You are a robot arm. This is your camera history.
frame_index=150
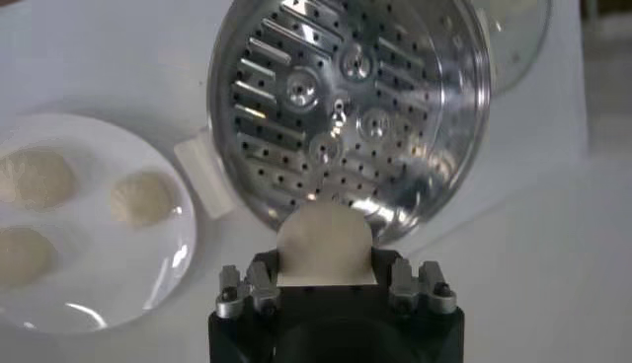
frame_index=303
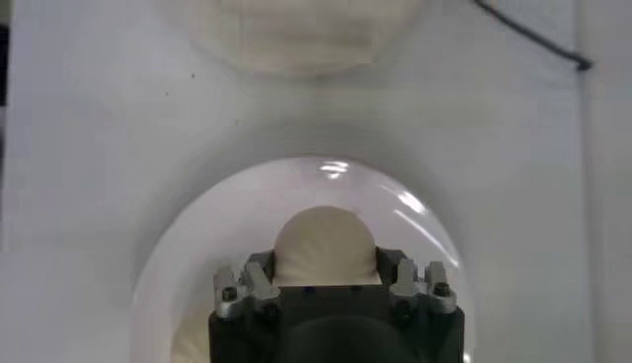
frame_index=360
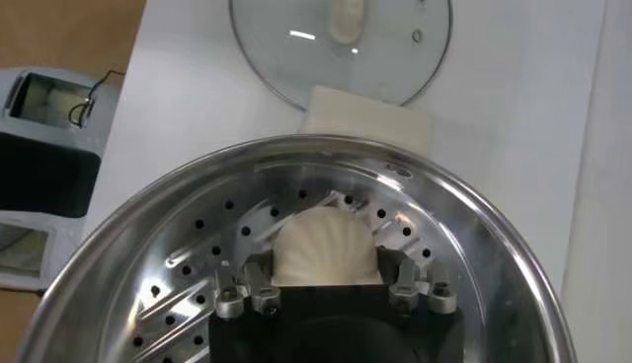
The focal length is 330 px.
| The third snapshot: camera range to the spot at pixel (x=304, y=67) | 40 cm |
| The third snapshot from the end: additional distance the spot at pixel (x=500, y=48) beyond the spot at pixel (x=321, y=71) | 22 cm |
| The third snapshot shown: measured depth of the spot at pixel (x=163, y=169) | 38 cm |
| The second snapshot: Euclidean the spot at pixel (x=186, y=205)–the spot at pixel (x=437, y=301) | 24 cm |
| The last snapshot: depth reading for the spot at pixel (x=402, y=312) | 15 cm |
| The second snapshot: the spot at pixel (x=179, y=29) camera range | 32 cm |
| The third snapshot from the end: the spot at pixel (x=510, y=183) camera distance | 69 cm |
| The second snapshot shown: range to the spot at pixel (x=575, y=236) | 37 cm |
